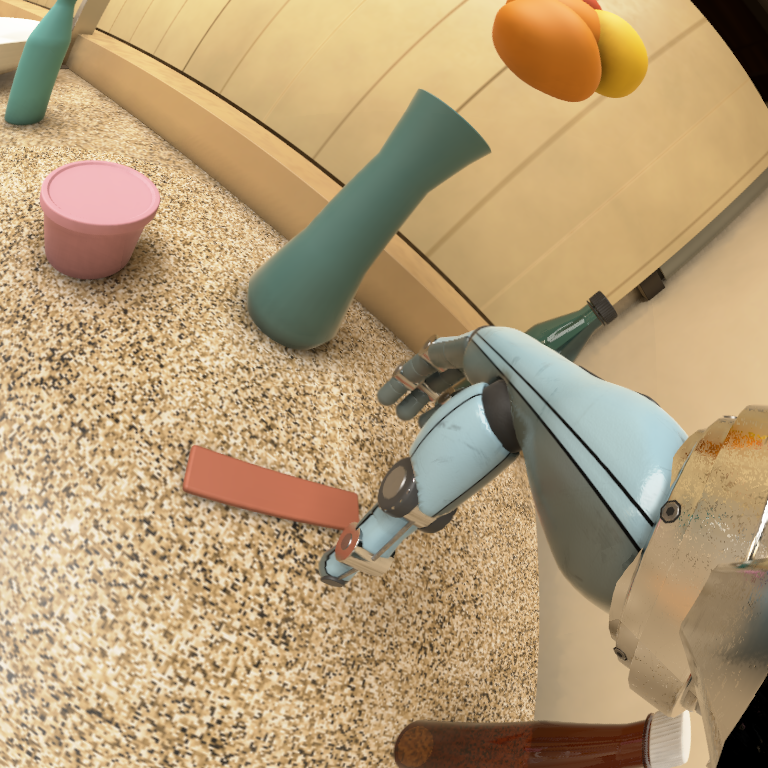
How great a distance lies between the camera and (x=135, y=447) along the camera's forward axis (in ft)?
0.55

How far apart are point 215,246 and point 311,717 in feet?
1.36

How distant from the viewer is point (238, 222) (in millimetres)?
374

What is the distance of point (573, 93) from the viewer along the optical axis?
0.504ft

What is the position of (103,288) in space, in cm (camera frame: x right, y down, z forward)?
(-21.8, -7.4, 20.1)

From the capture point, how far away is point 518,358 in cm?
10.5

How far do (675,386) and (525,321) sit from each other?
394 millimetres

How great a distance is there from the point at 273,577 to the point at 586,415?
196mm

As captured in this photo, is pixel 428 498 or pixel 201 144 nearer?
pixel 428 498

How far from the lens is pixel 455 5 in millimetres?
409

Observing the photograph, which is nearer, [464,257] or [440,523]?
[440,523]

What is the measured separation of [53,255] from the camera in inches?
6.38

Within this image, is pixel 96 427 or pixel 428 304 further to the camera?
pixel 428 304

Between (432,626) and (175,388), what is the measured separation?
0.27 meters

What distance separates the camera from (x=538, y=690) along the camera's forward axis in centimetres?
31.1

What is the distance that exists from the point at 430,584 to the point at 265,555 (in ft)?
0.48

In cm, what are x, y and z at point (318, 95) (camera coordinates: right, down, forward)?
(-15.0, -66.1, 59.2)

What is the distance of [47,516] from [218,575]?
4.06 inches

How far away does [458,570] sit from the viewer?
0.29 metres

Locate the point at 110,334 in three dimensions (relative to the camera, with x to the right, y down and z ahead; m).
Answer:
(-0.193, -0.035, 0.190)

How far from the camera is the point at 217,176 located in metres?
0.39

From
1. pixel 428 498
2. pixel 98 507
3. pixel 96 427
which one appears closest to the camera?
pixel 428 498

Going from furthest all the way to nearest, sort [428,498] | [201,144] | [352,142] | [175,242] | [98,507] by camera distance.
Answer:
1. [352,142]
2. [201,144]
3. [175,242]
4. [98,507]
5. [428,498]
